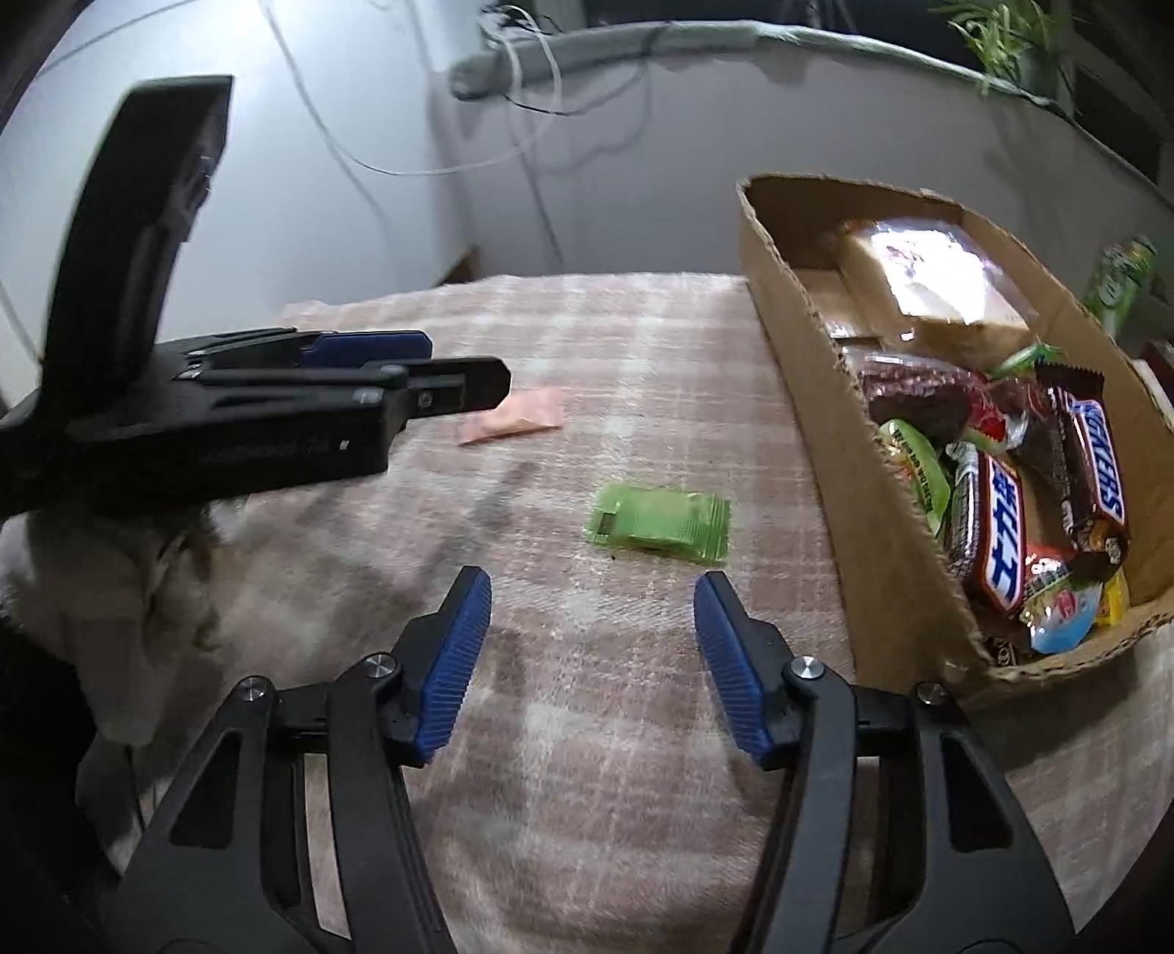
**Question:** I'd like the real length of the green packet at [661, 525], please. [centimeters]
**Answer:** I'd say 4.7 cm.

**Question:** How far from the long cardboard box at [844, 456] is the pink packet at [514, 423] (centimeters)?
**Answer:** Somewhere around 12.8 cm.

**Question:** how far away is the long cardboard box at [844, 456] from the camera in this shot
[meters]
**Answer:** Roughly 0.105 m from the viewpoint.

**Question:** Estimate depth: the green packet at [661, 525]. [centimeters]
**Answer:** Approximately 14.5 cm.

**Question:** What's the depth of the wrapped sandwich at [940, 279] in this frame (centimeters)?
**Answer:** About 15.6 cm.

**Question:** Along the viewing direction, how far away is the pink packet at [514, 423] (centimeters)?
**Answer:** 18.6 cm.

